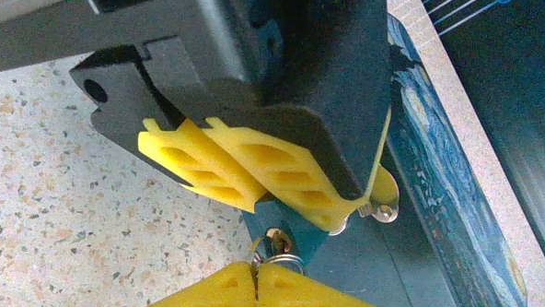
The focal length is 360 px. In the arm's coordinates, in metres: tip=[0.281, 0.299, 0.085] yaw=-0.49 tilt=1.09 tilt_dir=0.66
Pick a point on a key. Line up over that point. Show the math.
Key: at (275, 250)
Going straight down, the gripper lands at: (142, 302)
Error right in the picture ≈ 0.006 m
Error up in the picture ≈ 0.009 m
Picture right, in the arm's axes = (cos(yaw), sin(yaw)) = (cos(-0.49), sin(-0.49)) = (0.882, -0.471)
Picture up, in the arm's axes = (-sin(yaw), cos(yaw)) = (0.471, 0.882)
Move = error right · picture right + error up · picture up = 0.006 · (0.882, -0.471) + 0.009 · (0.471, 0.882) = (0.010, 0.005) m
Goal = tip + move = (0.281, 0.299) + (0.010, 0.005) = (0.291, 0.304) m
Length of the move = √(0.010² + 0.005²) = 0.011 m
Lined up to begin with (within 0.02 m)? 0.011 < 0.02, so yes
